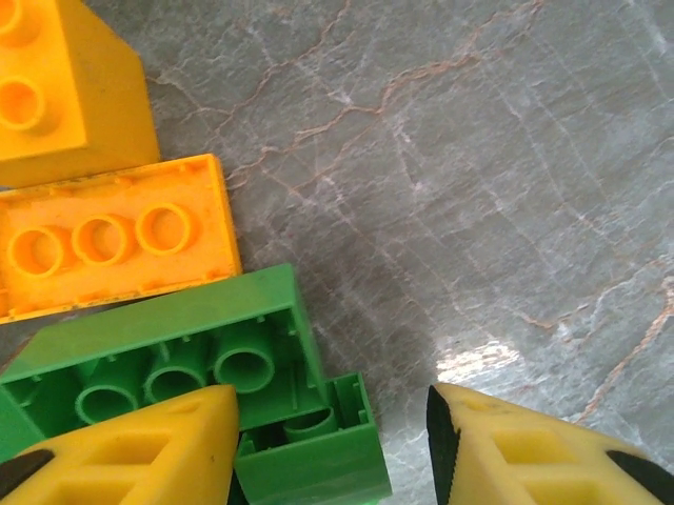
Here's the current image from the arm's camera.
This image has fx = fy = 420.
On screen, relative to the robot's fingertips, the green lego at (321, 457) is lower.
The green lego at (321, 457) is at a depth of 9 centimetres.
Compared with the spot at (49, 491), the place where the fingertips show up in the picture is higher.
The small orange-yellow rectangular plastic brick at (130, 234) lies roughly 7 centimetres from the fingertips.
